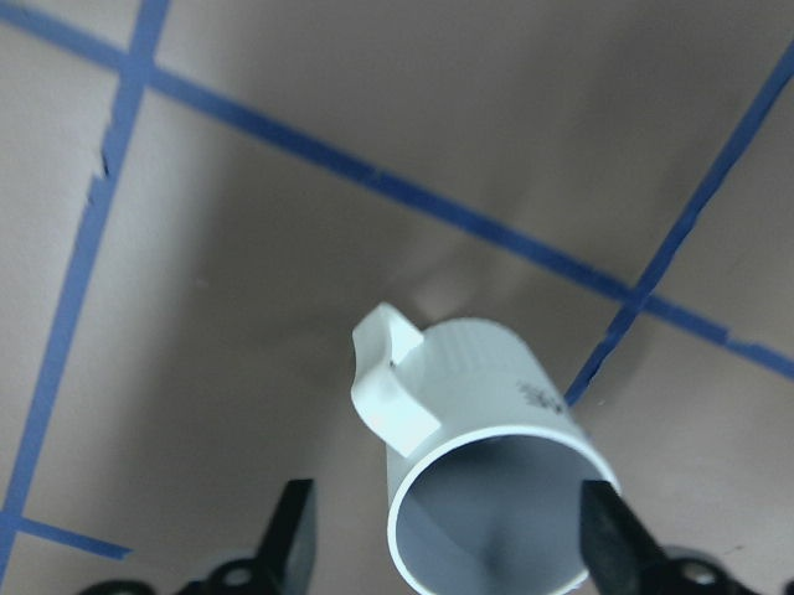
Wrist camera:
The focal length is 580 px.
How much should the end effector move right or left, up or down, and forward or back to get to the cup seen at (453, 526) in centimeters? Move 1.0 centimetres right, 4.9 centimetres down and 8.2 centimetres forward.
